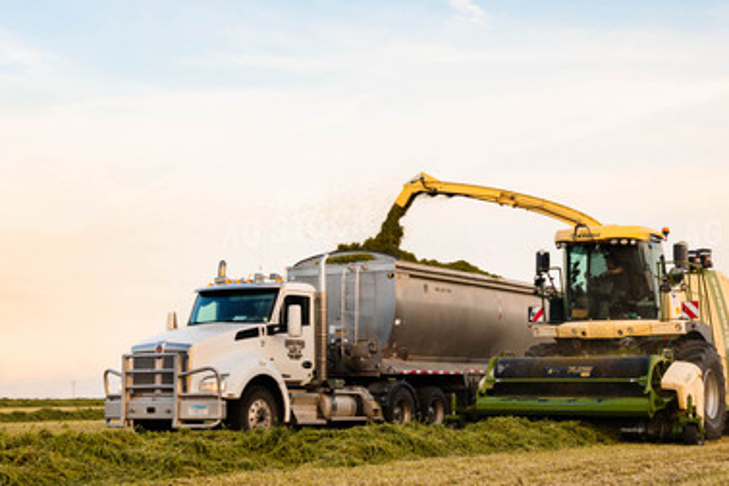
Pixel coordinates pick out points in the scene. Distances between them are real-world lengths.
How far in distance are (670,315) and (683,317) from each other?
0.91ft

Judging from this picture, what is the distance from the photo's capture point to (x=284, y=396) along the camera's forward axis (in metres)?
19.2

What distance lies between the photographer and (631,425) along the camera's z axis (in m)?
18.8

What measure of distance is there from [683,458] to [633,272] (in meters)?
5.74

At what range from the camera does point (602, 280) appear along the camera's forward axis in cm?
2025

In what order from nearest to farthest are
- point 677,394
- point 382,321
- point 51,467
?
1. point 51,467
2. point 677,394
3. point 382,321

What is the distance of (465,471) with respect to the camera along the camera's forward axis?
1305 cm

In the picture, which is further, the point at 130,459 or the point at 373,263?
the point at 373,263

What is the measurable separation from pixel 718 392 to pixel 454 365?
18.5 feet

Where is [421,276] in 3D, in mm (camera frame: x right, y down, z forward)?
(1128, 676, 22055)

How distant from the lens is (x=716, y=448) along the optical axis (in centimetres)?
1722

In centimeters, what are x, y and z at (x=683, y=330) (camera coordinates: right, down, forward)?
(561, 155, 1960)

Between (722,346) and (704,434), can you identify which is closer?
(704,434)

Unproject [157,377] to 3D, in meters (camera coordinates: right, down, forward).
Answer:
(-3.38, 2.19, 18.16)

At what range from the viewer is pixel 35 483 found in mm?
12391

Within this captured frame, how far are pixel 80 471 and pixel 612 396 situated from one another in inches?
357

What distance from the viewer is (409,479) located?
1215 centimetres

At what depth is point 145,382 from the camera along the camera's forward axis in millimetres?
18275

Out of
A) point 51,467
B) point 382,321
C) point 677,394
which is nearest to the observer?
point 51,467

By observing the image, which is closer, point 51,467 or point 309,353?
point 51,467

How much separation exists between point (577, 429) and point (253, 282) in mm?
6164

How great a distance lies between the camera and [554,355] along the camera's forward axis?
2006cm

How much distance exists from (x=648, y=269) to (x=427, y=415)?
5580 mm
